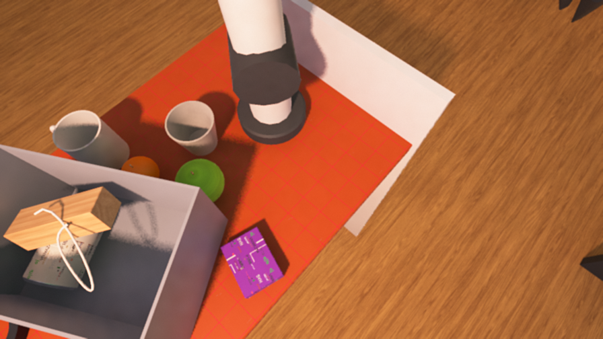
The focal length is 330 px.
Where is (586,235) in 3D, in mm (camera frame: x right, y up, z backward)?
(1219, -284, -1405)

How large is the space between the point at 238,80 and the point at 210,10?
69.13 inches

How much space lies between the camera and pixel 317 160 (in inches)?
24.86

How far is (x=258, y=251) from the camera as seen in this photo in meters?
0.536

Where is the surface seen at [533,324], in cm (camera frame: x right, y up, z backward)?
(89.9, -60.2, -127.4)

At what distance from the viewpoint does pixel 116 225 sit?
0.583m

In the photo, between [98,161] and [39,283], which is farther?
[98,161]

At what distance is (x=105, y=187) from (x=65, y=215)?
100 mm

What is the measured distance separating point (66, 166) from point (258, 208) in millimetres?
297

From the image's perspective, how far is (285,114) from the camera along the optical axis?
0.617 m

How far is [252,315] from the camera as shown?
526 mm

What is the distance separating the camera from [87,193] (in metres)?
0.473

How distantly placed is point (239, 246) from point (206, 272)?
6.5cm

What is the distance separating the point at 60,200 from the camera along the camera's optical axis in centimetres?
48.2

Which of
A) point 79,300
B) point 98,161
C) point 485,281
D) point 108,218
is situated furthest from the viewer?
point 485,281

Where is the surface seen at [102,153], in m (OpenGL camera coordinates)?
(-0.347, 0.029, -0.573)

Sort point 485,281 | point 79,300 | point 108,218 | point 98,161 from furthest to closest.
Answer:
point 485,281
point 98,161
point 79,300
point 108,218

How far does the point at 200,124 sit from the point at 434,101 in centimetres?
42.8

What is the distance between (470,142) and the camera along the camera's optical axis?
1.587m

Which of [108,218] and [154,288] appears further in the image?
[154,288]

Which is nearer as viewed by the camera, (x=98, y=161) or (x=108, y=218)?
(x=108, y=218)

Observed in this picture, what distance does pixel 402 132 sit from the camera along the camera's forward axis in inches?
25.15

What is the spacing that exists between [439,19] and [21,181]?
6.761ft
